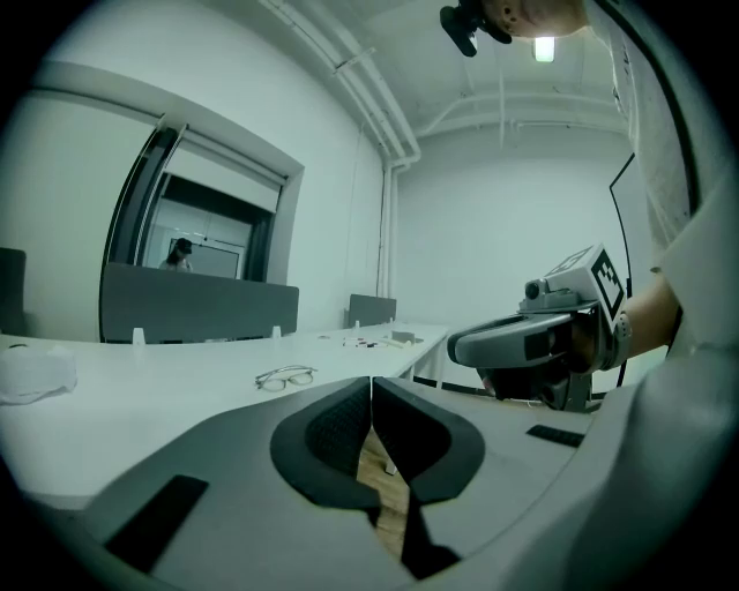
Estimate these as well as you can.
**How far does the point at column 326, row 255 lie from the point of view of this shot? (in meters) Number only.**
1.197

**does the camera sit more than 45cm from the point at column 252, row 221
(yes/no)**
Yes.

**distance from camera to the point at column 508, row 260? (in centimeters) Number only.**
148.6

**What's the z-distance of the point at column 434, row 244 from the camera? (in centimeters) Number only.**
187.3

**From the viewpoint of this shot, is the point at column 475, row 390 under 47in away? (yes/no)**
No.

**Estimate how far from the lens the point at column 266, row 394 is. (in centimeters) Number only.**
32.1

